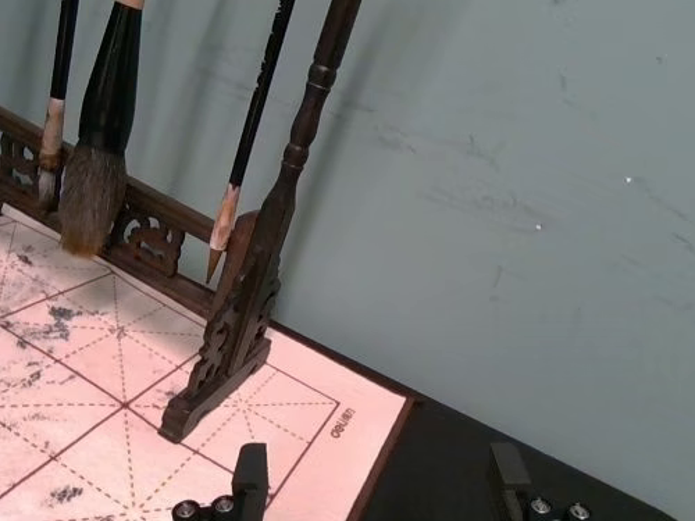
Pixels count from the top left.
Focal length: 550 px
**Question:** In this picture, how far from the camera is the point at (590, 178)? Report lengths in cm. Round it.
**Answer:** 36 cm.

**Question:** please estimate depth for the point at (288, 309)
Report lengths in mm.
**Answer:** 449 mm.

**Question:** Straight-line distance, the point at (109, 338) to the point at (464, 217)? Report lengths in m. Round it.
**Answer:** 0.25 m.

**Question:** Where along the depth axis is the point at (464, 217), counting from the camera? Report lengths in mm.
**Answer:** 389 mm.

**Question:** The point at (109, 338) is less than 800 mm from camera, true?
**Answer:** Yes.

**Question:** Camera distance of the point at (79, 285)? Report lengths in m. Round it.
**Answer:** 0.39 m.

